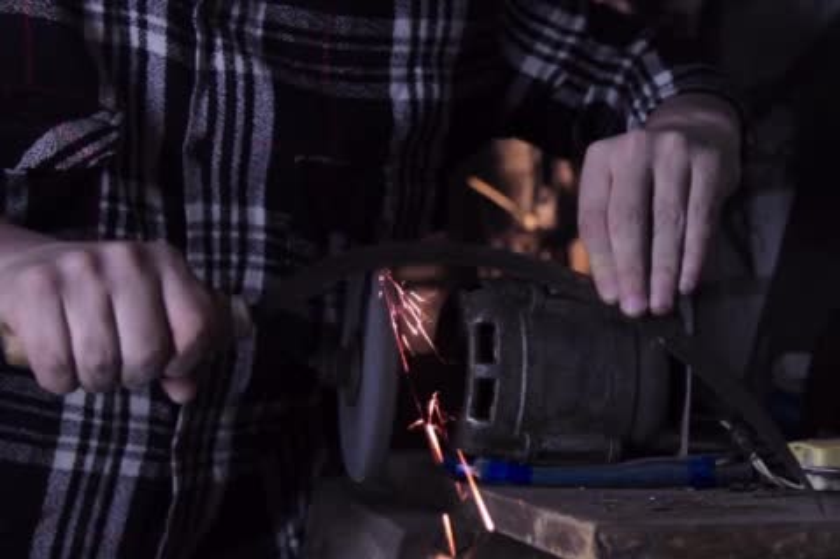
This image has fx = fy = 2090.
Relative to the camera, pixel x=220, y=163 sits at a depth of 141.7 centimeters.
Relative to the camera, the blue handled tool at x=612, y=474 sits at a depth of 122.5 centimeters.
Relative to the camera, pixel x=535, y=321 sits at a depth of 129.0 centimeters.
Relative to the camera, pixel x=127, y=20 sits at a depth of 138.8 centimeters.
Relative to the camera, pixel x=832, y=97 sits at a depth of 167.8 centimeters.
